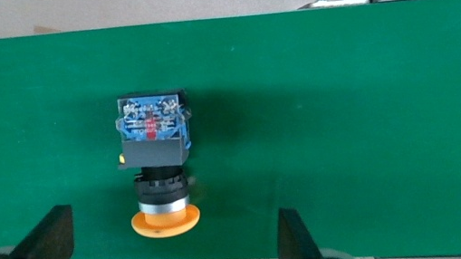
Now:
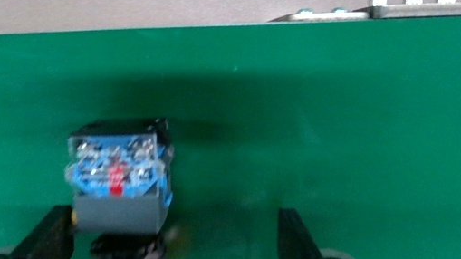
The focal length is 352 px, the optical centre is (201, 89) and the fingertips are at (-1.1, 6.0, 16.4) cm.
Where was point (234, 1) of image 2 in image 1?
out of view
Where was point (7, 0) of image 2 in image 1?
[82, 6]
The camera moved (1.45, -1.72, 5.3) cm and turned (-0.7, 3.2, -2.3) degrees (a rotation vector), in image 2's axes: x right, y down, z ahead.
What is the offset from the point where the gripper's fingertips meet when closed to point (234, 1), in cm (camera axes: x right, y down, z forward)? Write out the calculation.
Same point in image 1: out of view, so can't triangulate
Estimated depth ~ 21.0 cm
Right of the camera = (x - centre x) * depth / focal length = (234 - 201) * 21.0 / 352 = 2.0 cm
Down from the camera = (y - centre y) * depth / focal length = (1 - 89) * 21.0 / 352 = -5.2 cm
From the fingertips = (right, down, depth) - fingertips = (2.0, -5.2, 21.0) - (-1.1, 6.0, 16.4) = (3.1, -11.2, 4.6) cm
Between the fingers? no
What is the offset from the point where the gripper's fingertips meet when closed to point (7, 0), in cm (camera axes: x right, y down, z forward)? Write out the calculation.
Same point in image 1: (82, 6)
Lens distortion: small
Corrected for the turn = (82, 6) rotated by (0.7, -3.2, 2.3) degrees = (63, -6)
Shift in x = 63 - 7 = 56 px
Pixels from centre = 63 - 201 = -138 px
Depth = (focal length * move right - pixels from centre * move ahead) / shift = (352 * 1.45 - (-138) * 5.3) / 56 = (510.4 - (-731.4)) / 56 = 1241.8 / 56 = 22.2 cm
Right of the camera ~ -12.4 cm
Down from the camera ~ -5.7 cm
From the fingertips = (right, down, depth) - fingertips = (-12.4, -5.7, 22.2) - (-1.1, 6.0, 16.4) = (-11.3, -11.7, 5.8) cm
Between the fingers? no
